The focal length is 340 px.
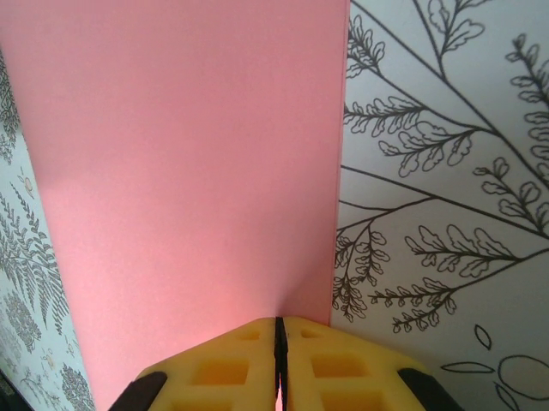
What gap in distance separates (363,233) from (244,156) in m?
0.034

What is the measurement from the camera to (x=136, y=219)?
11.6cm

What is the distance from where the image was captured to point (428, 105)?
5.9cm

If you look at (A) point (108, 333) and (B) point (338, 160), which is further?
(A) point (108, 333)

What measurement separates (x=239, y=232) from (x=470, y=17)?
0.067 metres

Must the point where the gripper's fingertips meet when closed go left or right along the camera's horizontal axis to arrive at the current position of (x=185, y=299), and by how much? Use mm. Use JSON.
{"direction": "left", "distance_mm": 32}

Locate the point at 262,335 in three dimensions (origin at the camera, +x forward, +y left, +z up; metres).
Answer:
(0.078, 0.003, -0.030)

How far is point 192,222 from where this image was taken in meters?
0.100

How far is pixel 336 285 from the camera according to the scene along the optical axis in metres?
0.080

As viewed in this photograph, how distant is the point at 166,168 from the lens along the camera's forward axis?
0.100 metres

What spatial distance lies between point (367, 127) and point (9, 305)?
0.331 meters

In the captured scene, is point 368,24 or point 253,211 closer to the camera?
point 368,24

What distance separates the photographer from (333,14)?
0.210 ft

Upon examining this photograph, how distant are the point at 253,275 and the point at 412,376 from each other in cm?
4.6

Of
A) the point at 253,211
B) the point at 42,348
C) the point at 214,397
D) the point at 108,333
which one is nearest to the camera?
the point at 214,397

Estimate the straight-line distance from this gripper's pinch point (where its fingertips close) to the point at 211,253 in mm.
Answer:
30

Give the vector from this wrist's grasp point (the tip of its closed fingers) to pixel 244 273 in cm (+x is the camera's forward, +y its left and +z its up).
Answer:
(0.1, 1.0, 1.6)

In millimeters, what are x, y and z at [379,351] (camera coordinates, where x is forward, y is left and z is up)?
(69, -21, -30)

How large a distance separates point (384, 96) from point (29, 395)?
407mm

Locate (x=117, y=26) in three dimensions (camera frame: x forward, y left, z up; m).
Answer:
(0.094, 0.045, 0.051)

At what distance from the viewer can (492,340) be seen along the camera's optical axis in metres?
0.062

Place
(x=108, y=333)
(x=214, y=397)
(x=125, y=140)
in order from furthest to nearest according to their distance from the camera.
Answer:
(x=108, y=333) > (x=125, y=140) > (x=214, y=397)

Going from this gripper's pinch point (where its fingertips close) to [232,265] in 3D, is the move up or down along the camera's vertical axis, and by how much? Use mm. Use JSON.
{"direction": "up", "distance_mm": 18}

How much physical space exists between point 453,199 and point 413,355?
0.119 feet

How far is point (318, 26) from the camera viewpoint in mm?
66

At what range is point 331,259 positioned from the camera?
7.9 centimetres

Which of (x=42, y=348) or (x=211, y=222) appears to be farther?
(x=42, y=348)
